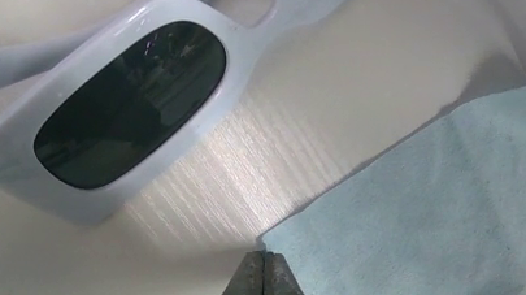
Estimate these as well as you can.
What's the lateral misalignment of the light-blue cloth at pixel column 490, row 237 relative to the jaws? In centimetres, please.
7.5 right
how far ahead along the gripper direction is the light-blue cloth
In centimetres, please. Just the number.
1.8
